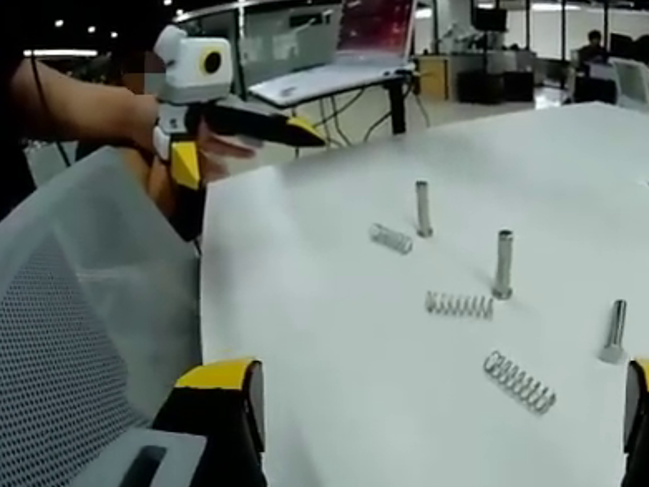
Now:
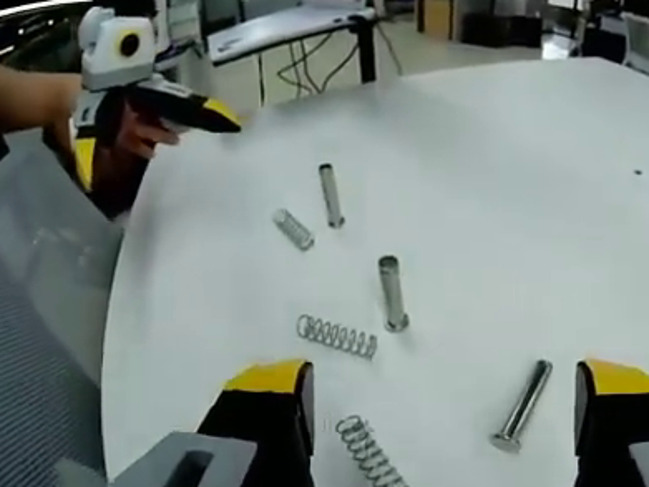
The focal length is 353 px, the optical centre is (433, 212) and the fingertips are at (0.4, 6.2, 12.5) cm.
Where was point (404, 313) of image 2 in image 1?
[509, 284]
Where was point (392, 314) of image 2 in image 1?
[501, 284]
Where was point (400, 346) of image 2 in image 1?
[508, 310]
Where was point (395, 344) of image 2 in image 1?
[504, 309]
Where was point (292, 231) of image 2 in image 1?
[391, 240]
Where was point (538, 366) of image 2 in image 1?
[616, 306]
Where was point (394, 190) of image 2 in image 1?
[462, 209]
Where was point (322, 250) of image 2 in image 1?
[419, 253]
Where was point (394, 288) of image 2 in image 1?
[507, 257]
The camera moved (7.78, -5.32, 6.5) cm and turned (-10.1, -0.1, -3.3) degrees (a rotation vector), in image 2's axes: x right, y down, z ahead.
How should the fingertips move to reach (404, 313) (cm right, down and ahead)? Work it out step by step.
In image 1: (509, 284)
Lens distortion: small
With the camera's turn undone = (509, 284) rotated by (10.1, 0.1, 3.3) degrees = (506, 225)
Shift in x = 506 - 404 = 102 px
Pixels from centre = 506 - 433 = 73 px
Depth = (focal length * move right - pixels from centre * move ahead) / shift = (353 * 7.78 - 73 * 6.5) / 102 = (2746.34 - 474.5) / 102 = 2271.84 / 102 = 22.3 cm
Right of the camera: about -1.9 cm
Down from the camera: about 6.6 cm
Offset = (right, down, depth) - fingertips = (-1.9, 6.6, 22.3) - (0.4, 6.2, 12.5) = (-2.3, 0.4, 9.8) cm
Would the fingertips close on that exact spot? no
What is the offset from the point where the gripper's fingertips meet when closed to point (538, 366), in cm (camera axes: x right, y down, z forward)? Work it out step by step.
In image 1: (616, 306)
Lens distortion: significant, but it mostly cancels in the depth
With the camera's turn undone = (616, 306) rotated by (10.1, 0.1, 3.3) degrees = (607, 252)
Shift in y = 252 - 366 = -114 px
Pixels from centre = 252 - 212 = 40 px
Depth = (focal length * move down - pixels from centre * move ahead) / shift = (353 * (-5.32) - 40 * 6.5) / (-114) = (-1877.96 - 260) / (-114) = -2137.96 / (-114) = 18.8 cm
Right of the camera: about 6.2 cm
Down from the camera: about 9.1 cm
Offset = (right, down, depth) - fingertips = (6.2, 9.1, 18.8) - (0.4, 6.2, 12.5) = (5.8, 2.9, 6.3) cm
Would the fingertips close on that exact spot? no
